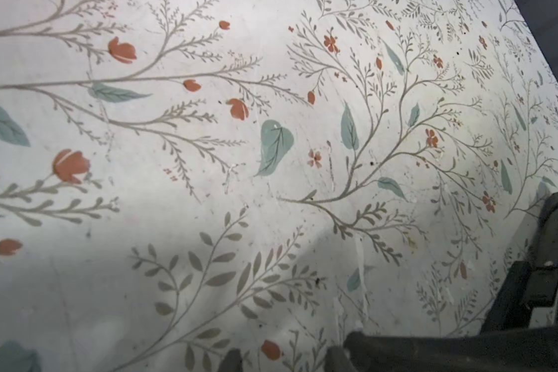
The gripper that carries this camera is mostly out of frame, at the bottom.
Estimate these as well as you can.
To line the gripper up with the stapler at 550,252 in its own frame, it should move 22 cm right and 8 cm down.
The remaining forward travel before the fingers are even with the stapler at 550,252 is 15 cm.
